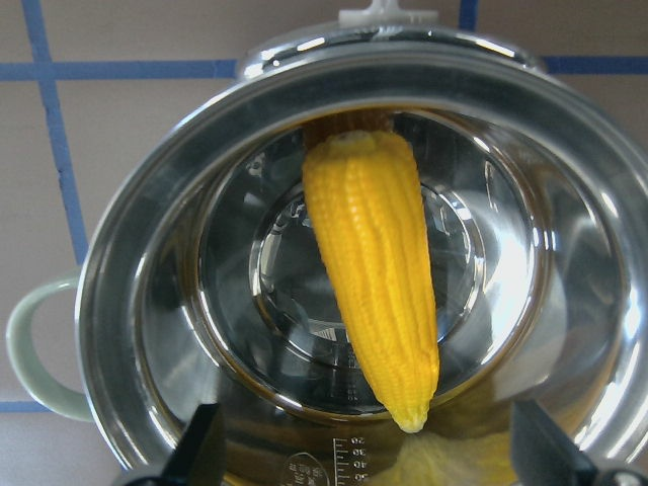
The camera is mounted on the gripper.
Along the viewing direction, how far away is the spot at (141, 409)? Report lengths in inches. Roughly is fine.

Depth: 8 in.

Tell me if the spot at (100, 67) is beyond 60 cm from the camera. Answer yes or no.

no

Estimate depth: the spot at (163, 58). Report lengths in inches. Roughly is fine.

The depth is 11 in.

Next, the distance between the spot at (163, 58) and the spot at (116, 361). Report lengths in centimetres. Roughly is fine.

About 17 cm apart.

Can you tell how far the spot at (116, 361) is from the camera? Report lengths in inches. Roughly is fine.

7 in from the camera.

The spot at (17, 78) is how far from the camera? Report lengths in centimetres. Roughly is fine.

27 cm or so.

